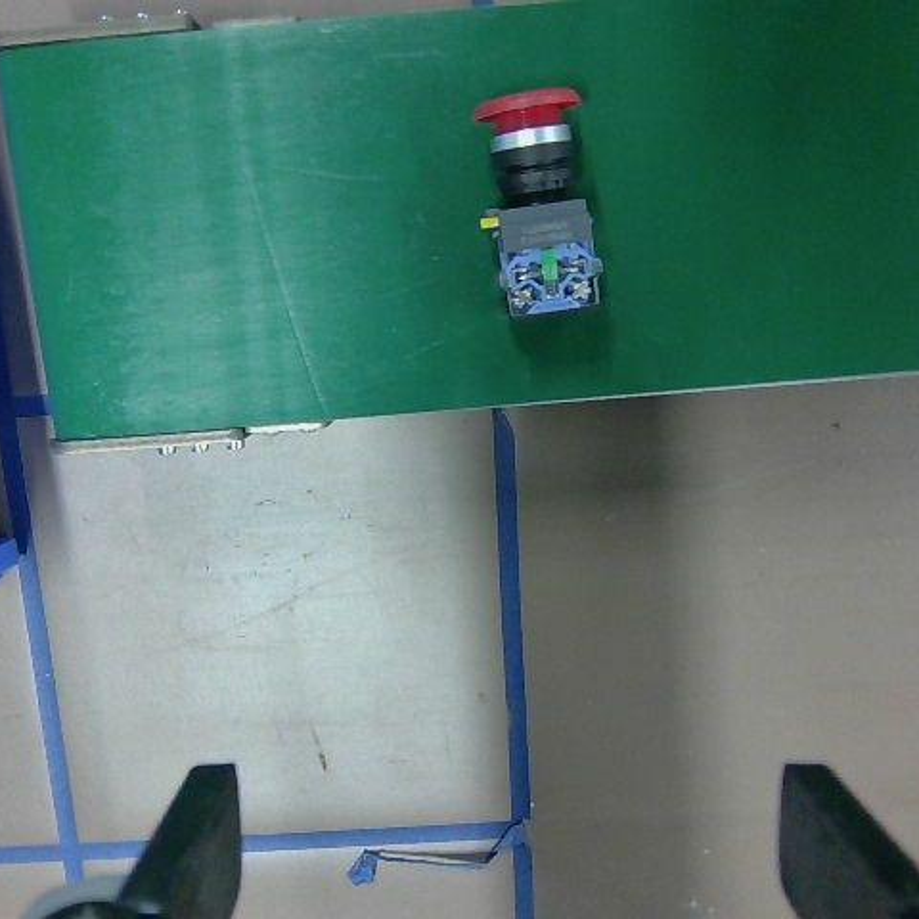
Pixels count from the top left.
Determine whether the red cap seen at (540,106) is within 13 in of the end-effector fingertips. Yes.
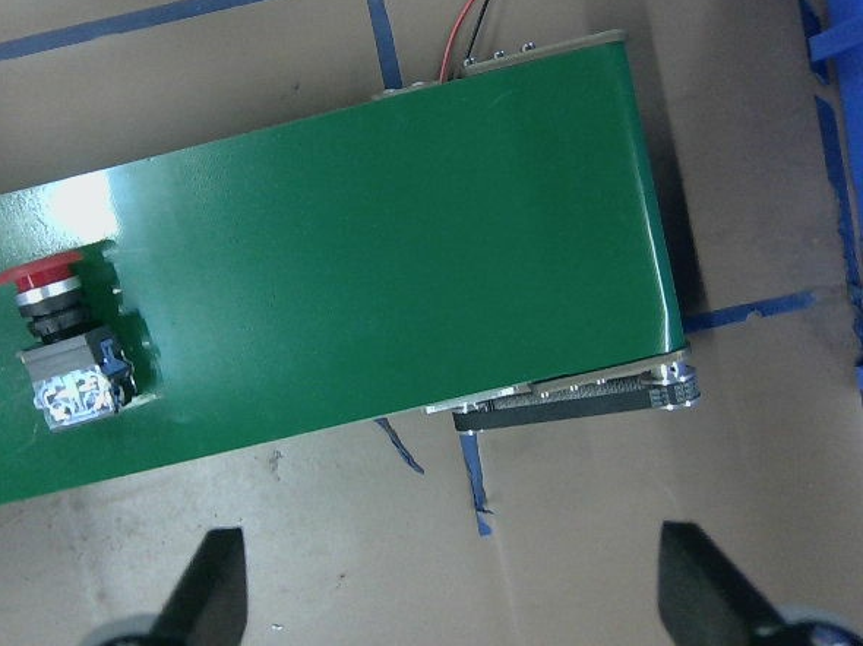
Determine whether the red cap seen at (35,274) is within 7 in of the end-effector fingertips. No.
